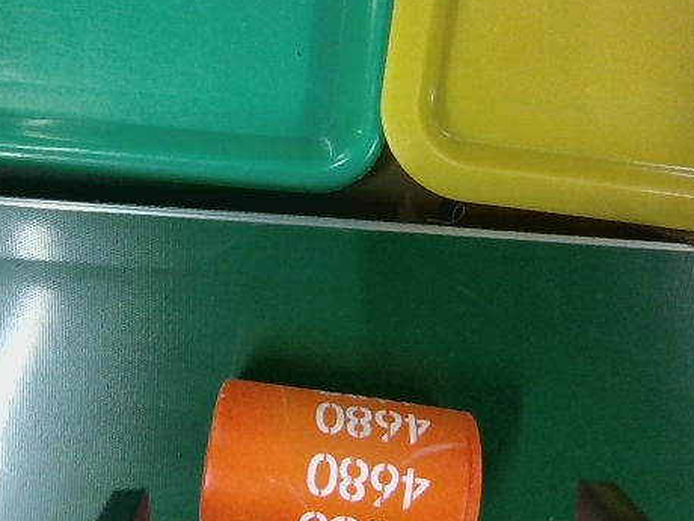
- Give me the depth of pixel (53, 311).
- about 9.1 inches
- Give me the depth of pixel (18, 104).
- about 11.2 inches
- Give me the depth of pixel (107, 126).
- about 11.2 inches
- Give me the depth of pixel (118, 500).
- about 5.4 inches
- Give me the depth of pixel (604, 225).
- about 11.2 inches
